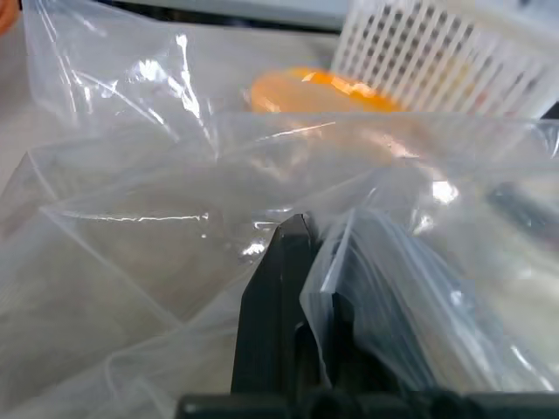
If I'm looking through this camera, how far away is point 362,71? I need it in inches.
Around 15.1 in.
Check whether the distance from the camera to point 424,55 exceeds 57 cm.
No.
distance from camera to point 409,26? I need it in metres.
Roughly 0.335 m from the viewpoint.
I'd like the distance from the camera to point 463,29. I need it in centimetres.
30.6 cm.
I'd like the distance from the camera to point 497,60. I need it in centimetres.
29.9 cm.
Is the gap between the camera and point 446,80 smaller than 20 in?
Yes.
